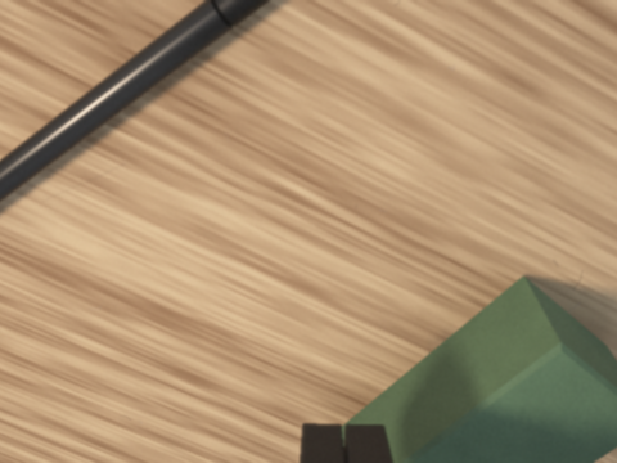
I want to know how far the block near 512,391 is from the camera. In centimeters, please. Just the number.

13.9

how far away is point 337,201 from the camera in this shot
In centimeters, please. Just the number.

15.3

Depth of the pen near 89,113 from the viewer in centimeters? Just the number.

13.6

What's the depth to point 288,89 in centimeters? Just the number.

14.1

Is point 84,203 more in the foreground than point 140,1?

Nope

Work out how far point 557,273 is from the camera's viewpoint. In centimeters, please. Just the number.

16.0

